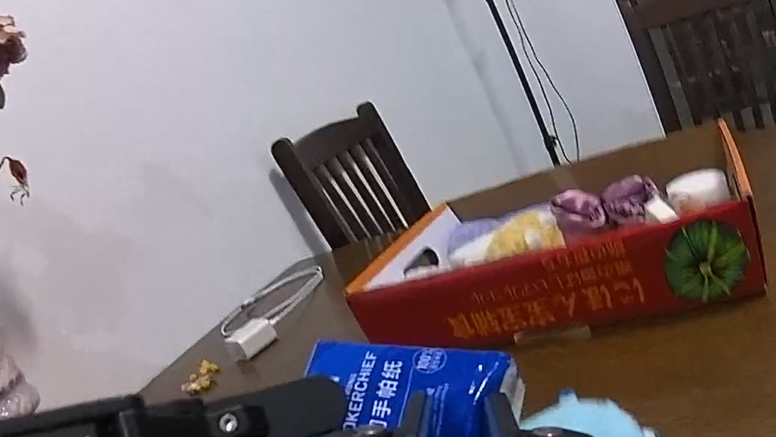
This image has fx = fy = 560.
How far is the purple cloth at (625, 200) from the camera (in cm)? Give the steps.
True span ≈ 4.9 cm
Endpoints: (601, 203), (652, 197)
Span in pixels = √((652 - 601)² + (203 - 197)²) = 51 px
Distance = focal length × true span / span in pixels = 560 × 4.9 / 51 = 53.8 cm
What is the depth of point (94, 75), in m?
0.733
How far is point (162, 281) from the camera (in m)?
0.815
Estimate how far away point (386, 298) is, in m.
0.441
